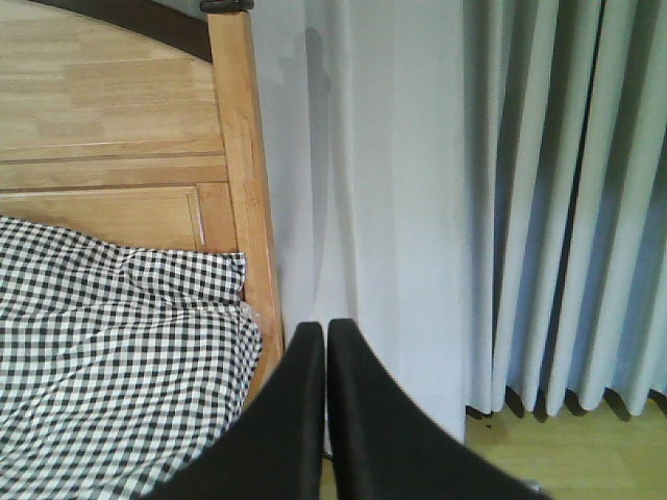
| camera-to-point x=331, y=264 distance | 1107 mm |
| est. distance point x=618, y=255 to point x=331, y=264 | 648 mm |
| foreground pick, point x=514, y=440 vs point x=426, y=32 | point x=426, y=32 |
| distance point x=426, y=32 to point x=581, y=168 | 449 mm |
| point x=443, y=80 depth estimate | 990 mm |
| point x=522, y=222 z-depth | 1157 mm |
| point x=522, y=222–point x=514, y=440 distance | 565 mm |
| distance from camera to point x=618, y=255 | 1178 mm |
